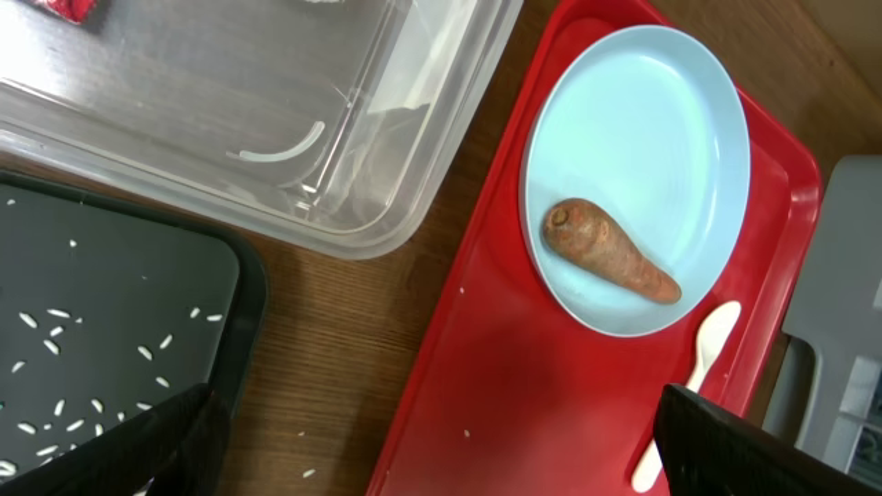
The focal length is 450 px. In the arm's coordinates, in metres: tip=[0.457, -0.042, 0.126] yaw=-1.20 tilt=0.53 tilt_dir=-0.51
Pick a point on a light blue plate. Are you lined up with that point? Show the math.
Light blue plate: at (638, 149)
Where the gripper would land: (323, 285)
Error right in the picture: about 0.199 m
Error up in the picture: about 0.075 m
Picture right, in the arm's axes = (cos(yaw), sin(yaw)) = (cos(-1.20), sin(-1.20)) = (0.362, -0.932)
Picture up, in the arm's axes = (-sin(yaw), cos(yaw)) = (0.932, 0.362)
Move = error right * picture right + error up * picture up = 0.199 * (0.362, -0.932) + 0.075 * (0.932, 0.362) = (0.142, -0.158) m
New position = tip + move = (0.457, -0.042) + (0.142, -0.158) = (0.599, -0.200) m
Length of the move = sqrt(0.142^2 + (-0.158)^2) = 0.212 m
Lined up (within 0.02 m)? 0.212 >= 0.02, so no
